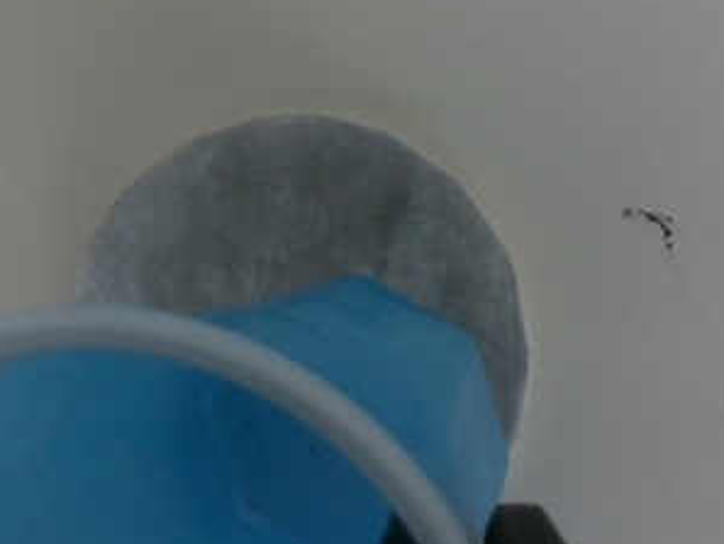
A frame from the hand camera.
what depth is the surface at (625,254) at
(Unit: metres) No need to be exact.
approx. 0.20m
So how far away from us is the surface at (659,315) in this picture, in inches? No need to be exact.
approx. 8in
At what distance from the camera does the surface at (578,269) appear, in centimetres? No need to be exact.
approx. 20cm
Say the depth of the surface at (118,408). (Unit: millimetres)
approx. 165mm
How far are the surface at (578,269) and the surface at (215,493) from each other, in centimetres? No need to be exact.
approx. 8cm
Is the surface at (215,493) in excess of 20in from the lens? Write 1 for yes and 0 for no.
0
